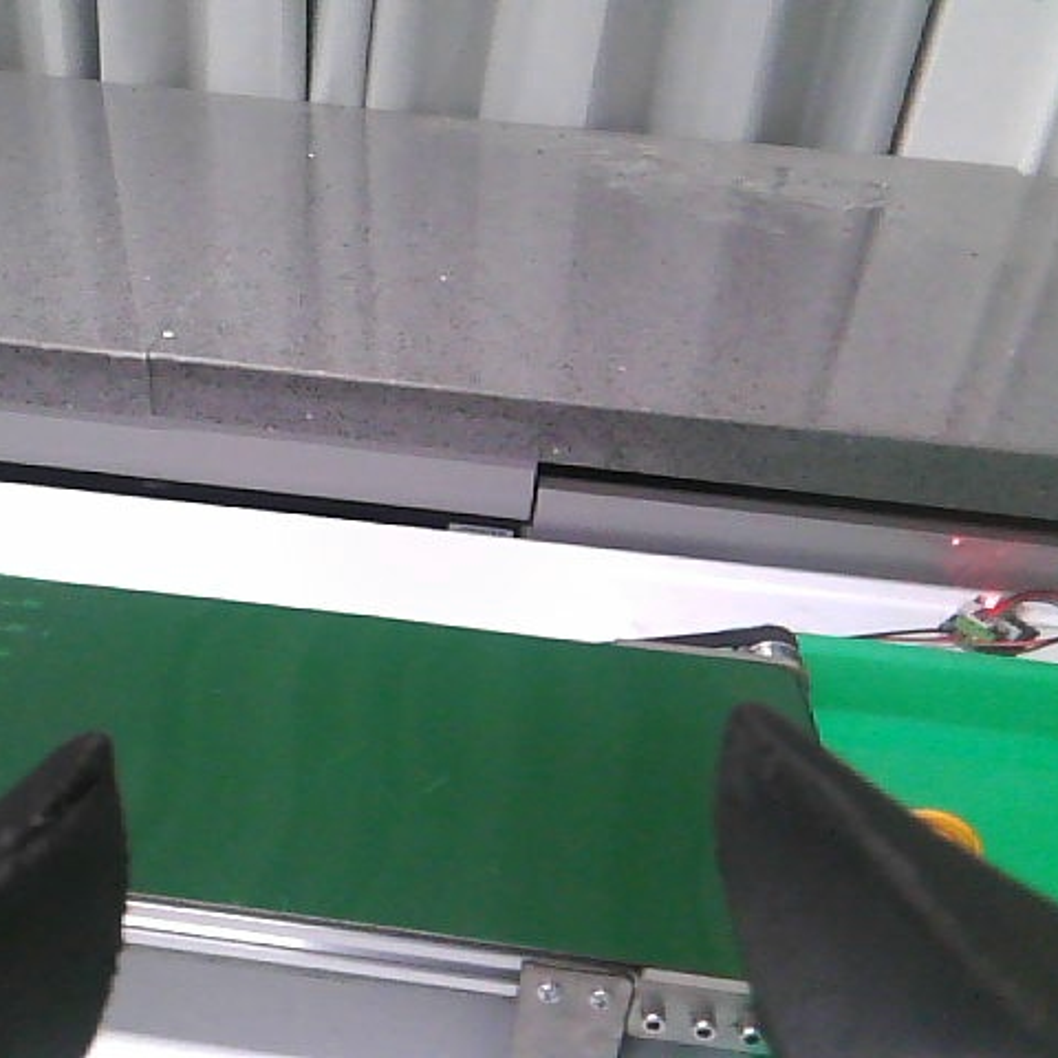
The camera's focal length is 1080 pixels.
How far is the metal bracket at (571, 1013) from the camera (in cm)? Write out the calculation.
Real size ~ 3.2 cm
Edges: (519, 1008), (624, 1019)
Size in the image = sqrt((624 - 519)**2 + (1019 - 1008)**2) = 106 px
Distance = focal length * real size / size in the image = 1080 * 3.2 / 106 = 32.6 cm
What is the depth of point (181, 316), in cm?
65.3
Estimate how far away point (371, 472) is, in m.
0.643
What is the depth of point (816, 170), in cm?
102.9
